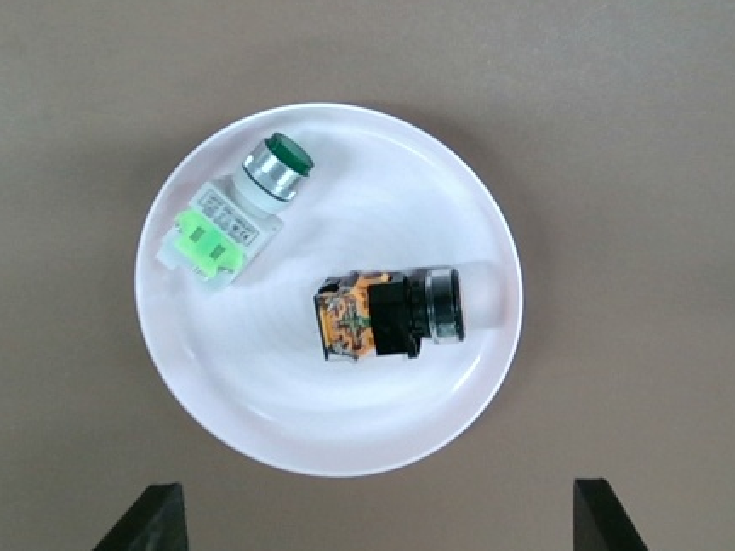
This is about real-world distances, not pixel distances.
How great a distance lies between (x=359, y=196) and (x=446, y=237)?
0.046 m

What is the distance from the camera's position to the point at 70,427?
14.61 inches

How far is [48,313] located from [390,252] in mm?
182

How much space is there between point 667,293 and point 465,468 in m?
0.138

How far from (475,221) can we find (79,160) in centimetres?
19.5

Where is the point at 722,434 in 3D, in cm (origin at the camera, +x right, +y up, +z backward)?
(18.3, -8.2, -32.6)

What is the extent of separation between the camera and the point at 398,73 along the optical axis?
300mm

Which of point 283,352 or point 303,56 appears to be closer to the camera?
point 303,56

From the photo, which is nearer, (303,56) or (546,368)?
(303,56)

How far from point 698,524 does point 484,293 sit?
0.176m

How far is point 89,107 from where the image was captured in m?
0.323

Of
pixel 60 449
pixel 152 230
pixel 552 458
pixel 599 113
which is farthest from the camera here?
pixel 60 449

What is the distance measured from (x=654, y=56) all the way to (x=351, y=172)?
14.8 centimetres

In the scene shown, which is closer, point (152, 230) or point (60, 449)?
point (152, 230)

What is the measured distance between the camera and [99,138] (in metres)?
0.326

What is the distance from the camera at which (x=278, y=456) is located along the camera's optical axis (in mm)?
345

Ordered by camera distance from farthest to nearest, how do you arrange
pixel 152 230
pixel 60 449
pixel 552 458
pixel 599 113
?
pixel 60 449
pixel 552 458
pixel 152 230
pixel 599 113

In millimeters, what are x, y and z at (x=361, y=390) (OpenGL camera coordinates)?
(-2, -59, -343)

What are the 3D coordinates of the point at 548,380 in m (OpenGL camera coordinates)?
(0.092, -0.053, -0.331)

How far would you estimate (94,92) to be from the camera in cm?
32.0

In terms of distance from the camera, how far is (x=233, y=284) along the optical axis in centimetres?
33.6

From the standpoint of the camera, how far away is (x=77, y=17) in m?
0.312

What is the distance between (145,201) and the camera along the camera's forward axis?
1.090ft
